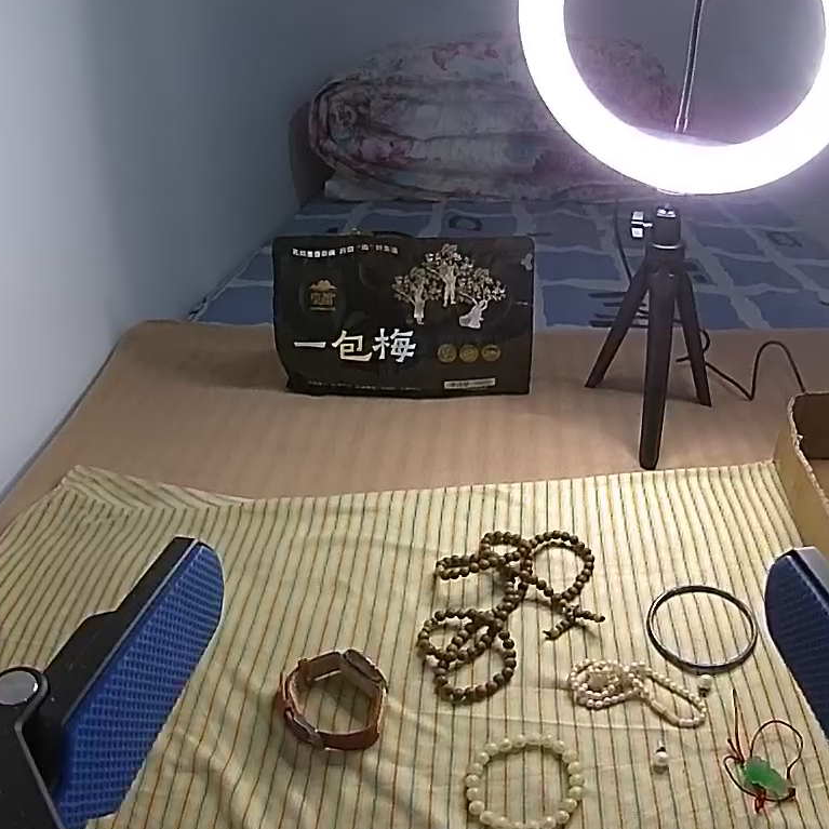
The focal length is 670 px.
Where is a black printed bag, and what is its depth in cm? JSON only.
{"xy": [406, 317], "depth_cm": 59.5}
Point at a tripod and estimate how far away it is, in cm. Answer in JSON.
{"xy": [663, 348], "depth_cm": 53.0}
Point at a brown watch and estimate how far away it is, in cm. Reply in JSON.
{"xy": [332, 695], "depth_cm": 33.4}
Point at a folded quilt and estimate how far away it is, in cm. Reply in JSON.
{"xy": [439, 119], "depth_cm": 121.1}
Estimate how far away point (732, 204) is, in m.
1.351
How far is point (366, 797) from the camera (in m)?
0.278
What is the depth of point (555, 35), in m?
0.438
